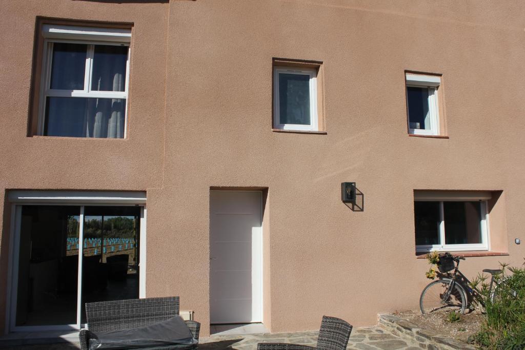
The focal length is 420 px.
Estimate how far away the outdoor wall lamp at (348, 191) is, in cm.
693.8
